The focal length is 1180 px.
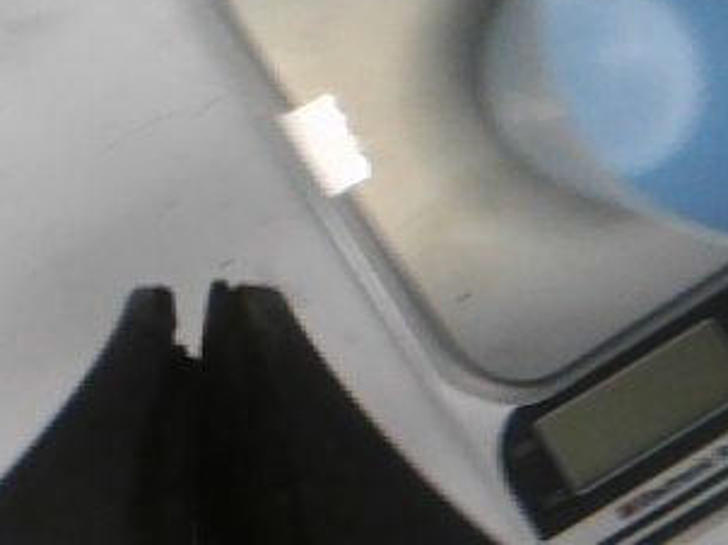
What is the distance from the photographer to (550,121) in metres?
0.256

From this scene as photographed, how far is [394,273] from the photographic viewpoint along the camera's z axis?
29.8 centimetres

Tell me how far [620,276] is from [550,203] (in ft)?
0.081

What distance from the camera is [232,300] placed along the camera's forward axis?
11.9cm

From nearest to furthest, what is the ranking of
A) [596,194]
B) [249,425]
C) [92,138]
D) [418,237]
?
[249,425] < [596,194] < [418,237] < [92,138]

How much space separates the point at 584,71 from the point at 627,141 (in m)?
0.020

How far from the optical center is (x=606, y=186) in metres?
0.257

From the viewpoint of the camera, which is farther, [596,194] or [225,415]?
[596,194]

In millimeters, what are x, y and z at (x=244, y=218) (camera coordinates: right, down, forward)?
(-33, -15, 328)

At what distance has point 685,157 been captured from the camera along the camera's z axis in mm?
306

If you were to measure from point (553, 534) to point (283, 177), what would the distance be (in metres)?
0.114

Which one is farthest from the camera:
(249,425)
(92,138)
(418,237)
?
(92,138)

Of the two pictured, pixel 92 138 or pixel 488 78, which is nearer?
pixel 488 78

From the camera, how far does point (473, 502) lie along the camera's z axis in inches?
13.31

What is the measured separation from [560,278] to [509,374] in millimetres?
27

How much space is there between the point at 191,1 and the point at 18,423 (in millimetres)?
125

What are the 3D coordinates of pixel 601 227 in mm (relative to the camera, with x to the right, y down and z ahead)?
(58, -12, 305)

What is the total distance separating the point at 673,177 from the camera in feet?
1.001

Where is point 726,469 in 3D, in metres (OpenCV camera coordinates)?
(0.091, 0.049, 0.329)

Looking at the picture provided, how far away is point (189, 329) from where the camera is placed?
0.329 meters

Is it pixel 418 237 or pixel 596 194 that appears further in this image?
pixel 418 237

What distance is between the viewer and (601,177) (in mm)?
255

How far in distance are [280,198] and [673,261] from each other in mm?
102
